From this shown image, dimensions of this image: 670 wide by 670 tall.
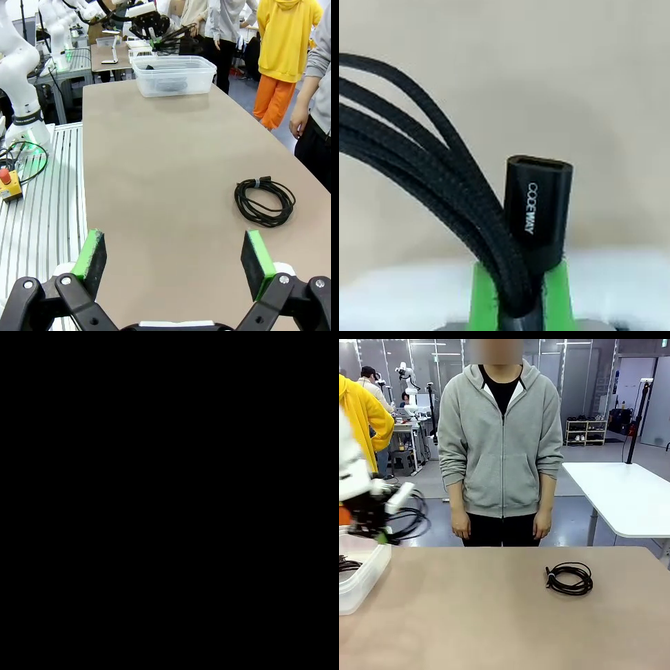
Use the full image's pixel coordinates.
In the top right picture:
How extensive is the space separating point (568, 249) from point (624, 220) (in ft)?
0.174

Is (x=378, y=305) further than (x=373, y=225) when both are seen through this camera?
No

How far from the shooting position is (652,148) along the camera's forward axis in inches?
13.82

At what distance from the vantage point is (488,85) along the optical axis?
1.229 feet

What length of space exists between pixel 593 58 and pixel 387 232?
0.803 feet

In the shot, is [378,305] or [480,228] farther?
[378,305]

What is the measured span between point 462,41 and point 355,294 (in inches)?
8.49

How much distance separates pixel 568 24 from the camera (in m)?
0.341

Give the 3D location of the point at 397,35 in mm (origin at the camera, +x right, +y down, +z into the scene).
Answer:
(-85, -102, 385)

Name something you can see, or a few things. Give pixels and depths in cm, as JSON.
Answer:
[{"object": "black plug", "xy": [539, 198], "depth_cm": 13.3}]

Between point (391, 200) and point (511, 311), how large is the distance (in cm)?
32.3

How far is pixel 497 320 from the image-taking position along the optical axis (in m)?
0.121

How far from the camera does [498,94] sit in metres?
0.375

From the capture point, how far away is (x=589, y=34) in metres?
0.338

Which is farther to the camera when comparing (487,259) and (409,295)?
(409,295)

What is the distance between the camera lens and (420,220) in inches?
17.22

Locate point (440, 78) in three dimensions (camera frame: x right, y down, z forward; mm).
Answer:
(-50, -67, 386)

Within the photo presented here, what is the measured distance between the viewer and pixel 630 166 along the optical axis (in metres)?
0.361
